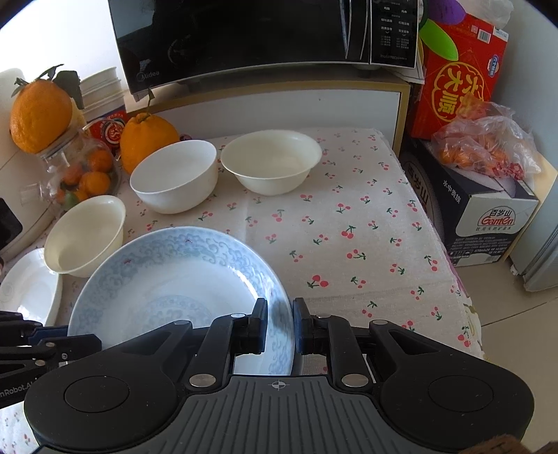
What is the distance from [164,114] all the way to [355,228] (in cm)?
37.2

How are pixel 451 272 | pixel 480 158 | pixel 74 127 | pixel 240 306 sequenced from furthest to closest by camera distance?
pixel 480 158 → pixel 74 127 → pixel 451 272 → pixel 240 306

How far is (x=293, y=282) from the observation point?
8.49 inches

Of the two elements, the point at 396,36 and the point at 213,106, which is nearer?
the point at 396,36

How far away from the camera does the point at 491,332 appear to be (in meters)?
0.42

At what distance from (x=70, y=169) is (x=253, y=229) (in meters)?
0.27

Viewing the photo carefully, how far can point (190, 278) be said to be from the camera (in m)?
0.18

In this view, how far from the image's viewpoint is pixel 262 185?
259 millimetres

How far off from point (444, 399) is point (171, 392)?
6.4 cm

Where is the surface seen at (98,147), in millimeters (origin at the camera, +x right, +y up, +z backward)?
(-257, 133, -288)

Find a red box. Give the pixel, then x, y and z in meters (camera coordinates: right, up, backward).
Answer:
(457, 77), at (0.384, 0.355, -0.380)

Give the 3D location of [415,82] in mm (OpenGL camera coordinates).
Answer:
(234, 276, -344)

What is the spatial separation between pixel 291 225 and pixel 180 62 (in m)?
0.28

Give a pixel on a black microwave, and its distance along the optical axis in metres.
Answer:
[265,38], 0.272 metres

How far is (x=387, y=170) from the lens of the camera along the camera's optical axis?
301mm

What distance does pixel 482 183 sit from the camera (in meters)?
0.40

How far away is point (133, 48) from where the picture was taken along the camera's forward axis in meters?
0.25

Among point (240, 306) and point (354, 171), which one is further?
point (354, 171)

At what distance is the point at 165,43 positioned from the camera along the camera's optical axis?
0.26 meters
